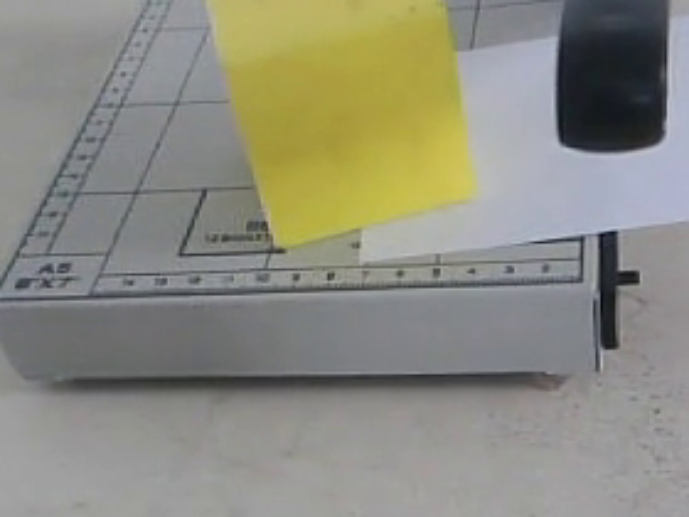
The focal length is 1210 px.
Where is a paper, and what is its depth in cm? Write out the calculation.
Position in the image: (333, 25)
Edge pixels: (236, 110), (454, 50)
Span in pixels = √((454 - 236)² + (110 - 50)²) = 226 px
True span ≈ 5.9 cm
Depth = focal length × true span / span in pixels = 1210 × 5.9 / 226 = 31.6 cm
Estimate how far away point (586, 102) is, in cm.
18.9
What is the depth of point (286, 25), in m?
0.316
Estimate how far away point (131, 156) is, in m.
0.397
